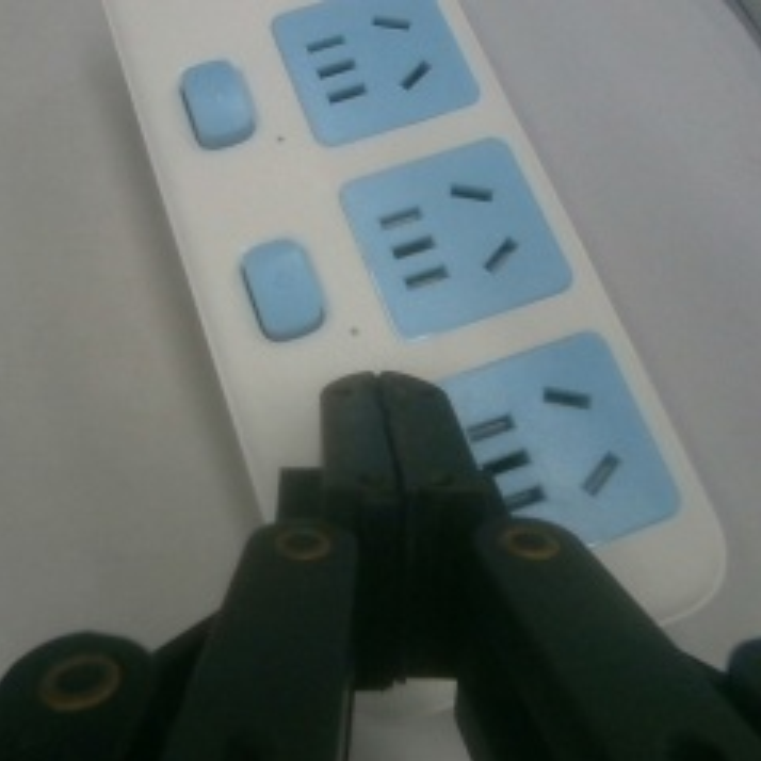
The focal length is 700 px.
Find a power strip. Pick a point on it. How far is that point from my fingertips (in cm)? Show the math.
Where the fingertips would meet: pixel (370, 423), depth ≈ 11.2 cm
Power strip: pixel (385, 251), depth ≈ 12.6 cm
Forward = object depth − fingertip depth = 12.6 − 11.2 = 1.4 cm
Right of the fingertips ≈ 0.4 cm
Down from the fingertips ≈ -3.1 cm
Straight-line distance = √(forward² + right² + down²) = √(1.4² + 0.4² + (-3.1)²) = 3.4 cm
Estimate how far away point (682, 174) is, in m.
0.16
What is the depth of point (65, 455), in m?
0.15
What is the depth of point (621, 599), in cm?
6.3
